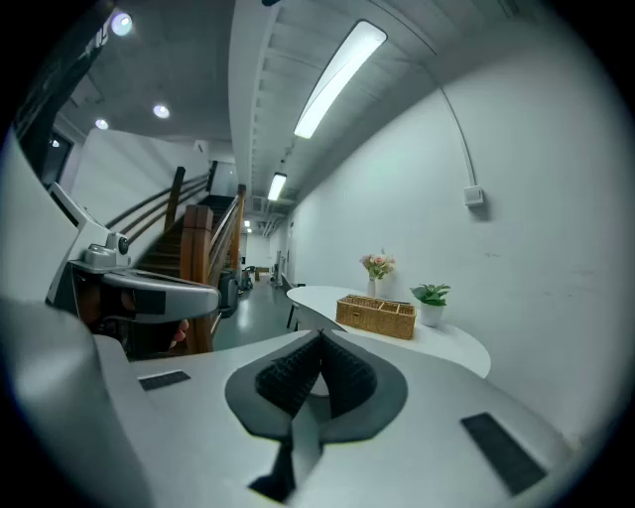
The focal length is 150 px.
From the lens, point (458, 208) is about 0.6 meters away.
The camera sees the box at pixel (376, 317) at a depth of 0.5 meters.
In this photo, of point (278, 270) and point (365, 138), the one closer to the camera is point (365, 138).
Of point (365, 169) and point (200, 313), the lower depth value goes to point (200, 313).
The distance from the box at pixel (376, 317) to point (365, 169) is 1.4 meters.
